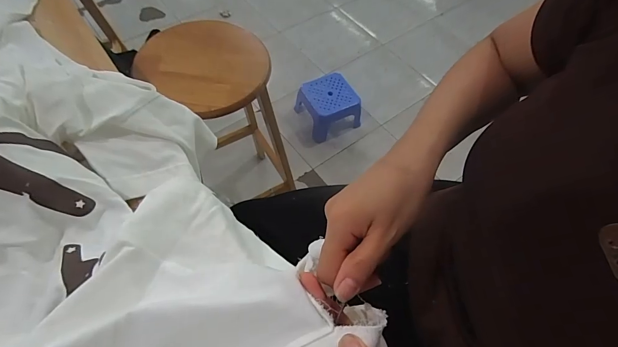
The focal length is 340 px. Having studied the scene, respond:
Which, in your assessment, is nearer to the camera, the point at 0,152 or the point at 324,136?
the point at 0,152

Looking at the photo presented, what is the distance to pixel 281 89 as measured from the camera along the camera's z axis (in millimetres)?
1608

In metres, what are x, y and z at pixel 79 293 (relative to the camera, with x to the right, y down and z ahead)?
(-0.219, 0.114, 0.320)

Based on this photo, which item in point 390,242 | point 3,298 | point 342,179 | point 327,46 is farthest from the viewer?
point 327,46

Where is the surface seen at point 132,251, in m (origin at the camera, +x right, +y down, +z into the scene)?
(-0.186, 0.082, 0.353)

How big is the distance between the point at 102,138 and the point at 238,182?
0.936 m

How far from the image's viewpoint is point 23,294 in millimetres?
347

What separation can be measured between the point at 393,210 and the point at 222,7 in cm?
192.1

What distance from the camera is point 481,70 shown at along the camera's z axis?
0.332 m

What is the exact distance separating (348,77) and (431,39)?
571 millimetres

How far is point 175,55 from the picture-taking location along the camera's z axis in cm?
70.9

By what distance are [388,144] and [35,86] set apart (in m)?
1.294

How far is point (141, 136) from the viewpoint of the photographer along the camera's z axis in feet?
1.518

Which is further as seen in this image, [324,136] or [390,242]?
[324,136]

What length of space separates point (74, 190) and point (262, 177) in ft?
3.451

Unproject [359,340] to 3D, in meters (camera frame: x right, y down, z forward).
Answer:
(0.031, 0.102, 0.206)

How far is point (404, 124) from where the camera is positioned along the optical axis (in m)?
1.556

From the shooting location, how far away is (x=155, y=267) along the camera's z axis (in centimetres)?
35.8

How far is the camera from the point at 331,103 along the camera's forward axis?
140.1 cm

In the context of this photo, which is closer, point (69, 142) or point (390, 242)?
point (390, 242)

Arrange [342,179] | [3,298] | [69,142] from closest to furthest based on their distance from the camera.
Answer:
[3,298], [69,142], [342,179]

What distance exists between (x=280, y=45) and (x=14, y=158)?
1569 millimetres

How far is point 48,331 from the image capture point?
12.02 inches
